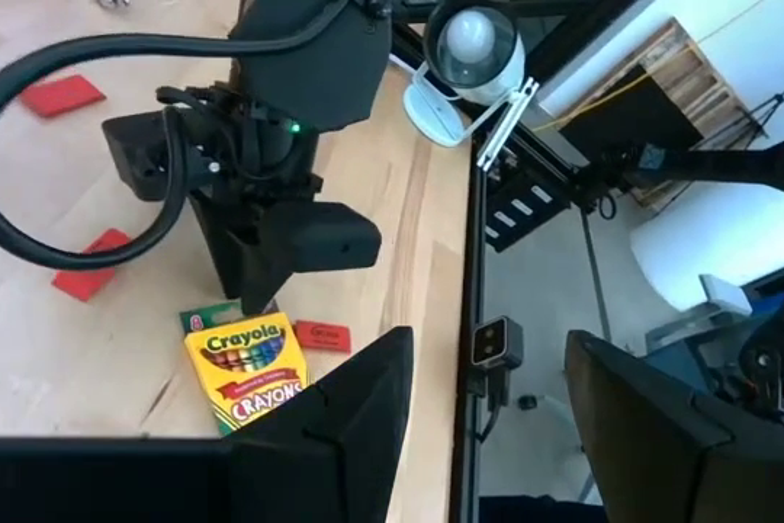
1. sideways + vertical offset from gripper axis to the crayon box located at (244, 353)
left by 149 millimeters and down by 112 millimeters
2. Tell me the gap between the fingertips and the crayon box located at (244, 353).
263 millimeters
